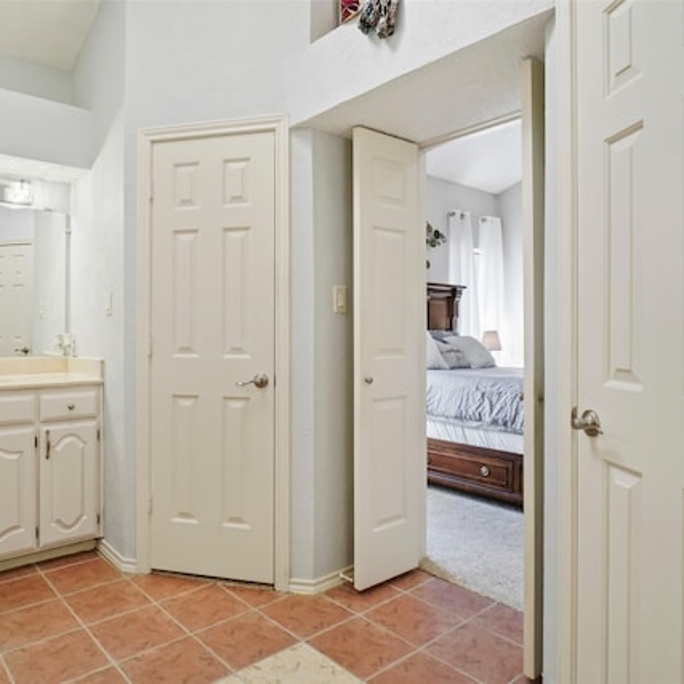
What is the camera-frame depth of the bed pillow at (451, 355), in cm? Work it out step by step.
Edges: (432, 336), (471, 367)
Actual size across the line of sight ≈ 43.7 cm
Size in the image = √((471 - 432)² + (367 - 336)²) = 50 px
Focal length ≈ 540 px
Distance from the camera = focal length × actual size / size in the image = 540 × 43.7 / 50 = 472.0 cm
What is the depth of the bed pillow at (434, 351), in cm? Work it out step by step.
Edges: (429, 331), (431, 369)
Actual size across the line of sight ≈ 32.7 cm
Size in the image = √((431 - 429)² + (369 - 331)²) = 38 px
Distance from the camera = focal length × actual size / size in the image = 540 × 32.7 / 38 = 464.7 cm
